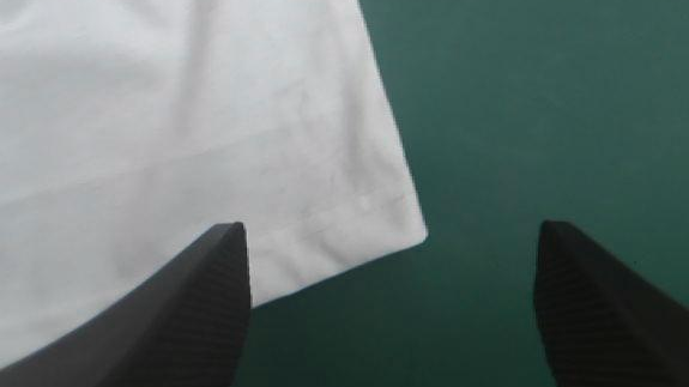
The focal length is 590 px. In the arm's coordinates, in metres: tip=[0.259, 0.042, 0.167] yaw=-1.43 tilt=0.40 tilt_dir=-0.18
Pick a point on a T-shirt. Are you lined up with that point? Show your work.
T-shirt: at (189, 82)
Spot straight below the gripper: (353, 205)
Offset right in the picture ≈ -0.055 m
Offset up in the picture ≈ 0.040 m
Picture right, in the arm's axes = (cos(yaw), sin(yaw)) = (cos(-1.43), sin(-1.43)) = (0.140, -0.990)
Picture up, in the arm's axes = (-sin(yaw), cos(yaw)) = (0.990, 0.140)
Move = offset right * picture right + offset up * picture up = -0.055 * (0.140, -0.990) + 0.040 * (0.990, 0.140) = (0.032, 0.060) m
Target = tip + move = (0.259, 0.042) + (0.032, 0.060) = (0.291, 0.102) m
Length of the move = sqrt(0.032^2 + 0.060^2) = 0.068 m
Lined up (within 0.02 m)? 0.068 >= 0.02, so no
